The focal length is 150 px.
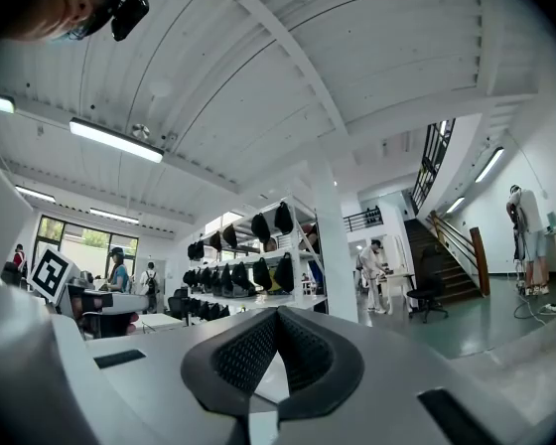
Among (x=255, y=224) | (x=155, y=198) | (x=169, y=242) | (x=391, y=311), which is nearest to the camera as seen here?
(x=255, y=224)

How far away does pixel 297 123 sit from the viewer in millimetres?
1586

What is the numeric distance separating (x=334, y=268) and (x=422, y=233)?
5.296 m

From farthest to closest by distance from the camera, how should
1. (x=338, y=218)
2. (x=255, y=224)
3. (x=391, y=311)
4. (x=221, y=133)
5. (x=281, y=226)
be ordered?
(x=391, y=311) → (x=221, y=133) → (x=338, y=218) → (x=255, y=224) → (x=281, y=226)

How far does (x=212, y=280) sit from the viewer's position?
5.055ft

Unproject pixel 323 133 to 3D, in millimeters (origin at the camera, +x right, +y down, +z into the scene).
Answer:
(558, -1125, 1710)

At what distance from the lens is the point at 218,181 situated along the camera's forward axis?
7.485 feet

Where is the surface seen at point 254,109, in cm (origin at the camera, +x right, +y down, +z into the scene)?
(-25.0, -119.6, 139.4)

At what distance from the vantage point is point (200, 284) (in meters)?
1.808

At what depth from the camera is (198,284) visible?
1.848m

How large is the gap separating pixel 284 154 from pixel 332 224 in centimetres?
124.0

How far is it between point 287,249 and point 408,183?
297.04 inches

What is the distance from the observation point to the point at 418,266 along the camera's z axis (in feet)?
6.637

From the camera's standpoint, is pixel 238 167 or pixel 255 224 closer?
pixel 255 224

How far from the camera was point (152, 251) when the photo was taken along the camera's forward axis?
3834 mm

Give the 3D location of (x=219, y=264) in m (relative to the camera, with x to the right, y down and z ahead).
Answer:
(-0.646, 0.462, 1.567)

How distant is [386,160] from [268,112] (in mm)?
6500

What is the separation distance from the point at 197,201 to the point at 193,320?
225.7 centimetres

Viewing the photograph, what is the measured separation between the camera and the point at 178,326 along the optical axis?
126.6 cm

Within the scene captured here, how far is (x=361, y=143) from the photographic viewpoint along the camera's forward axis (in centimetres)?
150.2

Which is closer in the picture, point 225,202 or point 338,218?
point 338,218

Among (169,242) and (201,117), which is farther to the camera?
(169,242)

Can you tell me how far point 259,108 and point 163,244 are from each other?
4.817m
